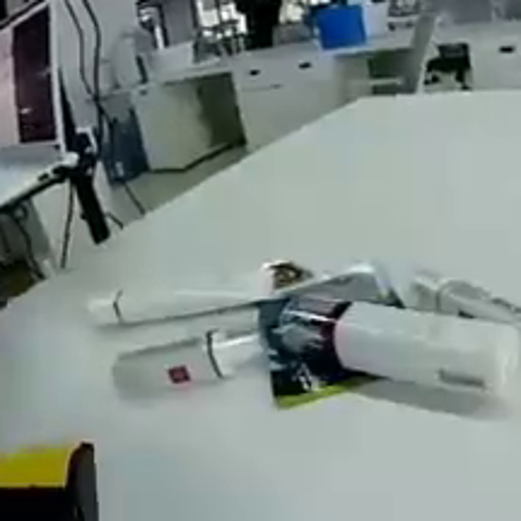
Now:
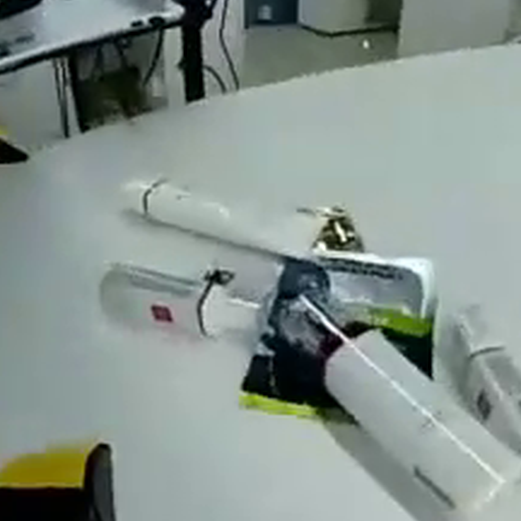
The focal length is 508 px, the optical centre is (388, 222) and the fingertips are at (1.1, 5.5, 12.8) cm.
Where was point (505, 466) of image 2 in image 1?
[507, 340]
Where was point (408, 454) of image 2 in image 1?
[431, 364]
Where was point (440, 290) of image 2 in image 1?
[389, 275]
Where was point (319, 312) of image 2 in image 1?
[306, 313]
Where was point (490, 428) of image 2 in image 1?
[481, 320]
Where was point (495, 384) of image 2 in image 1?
[465, 300]
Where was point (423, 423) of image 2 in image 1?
[428, 337]
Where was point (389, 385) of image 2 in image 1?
[389, 333]
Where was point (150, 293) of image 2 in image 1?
[163, 356]
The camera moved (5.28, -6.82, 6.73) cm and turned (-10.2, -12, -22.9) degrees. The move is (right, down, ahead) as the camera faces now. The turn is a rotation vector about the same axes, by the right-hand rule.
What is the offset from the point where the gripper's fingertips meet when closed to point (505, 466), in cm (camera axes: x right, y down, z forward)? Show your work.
In image 1: (507, 340)
Lens distortion: too large to triangulate
Depth ~ 22.8 cm
Right of the camera ~ 5.8 cm
Down from the camera ~ 12.2 cm
Offset = (right, down, depth) - fingertips = (5.8, 12.2, 22.8) - (1.1, 5.5, 12.8) = (4.7, 6.7, 10.0) cm
Between the fingers? no
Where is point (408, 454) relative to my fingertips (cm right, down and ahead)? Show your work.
In image 1: (431, 364)
Lens distortion: too large to triangulate
Depth ~ 24.4 cm
Right of the camera ~ 1.1 cm
Down from the camera ~ 12.0 cm
Offset = (right, down, depth) - fingertips = (1.1, 12.0, 24.4) - (1.1, 5.5, 12.8) = (0.0, 6.5, 11.6) cm
Between the fingers? no
